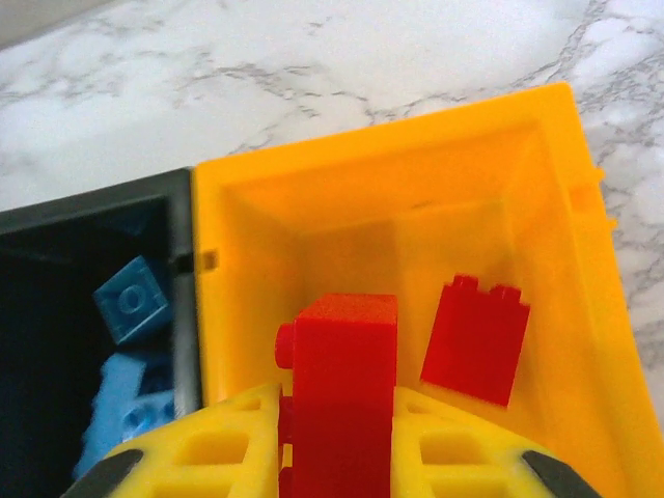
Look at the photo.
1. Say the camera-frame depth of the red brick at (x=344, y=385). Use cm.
7.1
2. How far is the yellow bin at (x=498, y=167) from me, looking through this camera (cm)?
14.6
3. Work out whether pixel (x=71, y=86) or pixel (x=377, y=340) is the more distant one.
pixel (x=71, y=86)
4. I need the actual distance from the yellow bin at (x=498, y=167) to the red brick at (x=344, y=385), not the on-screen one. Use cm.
10.9
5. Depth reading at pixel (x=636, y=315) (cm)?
16.7
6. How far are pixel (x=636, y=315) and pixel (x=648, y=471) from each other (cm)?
9.1
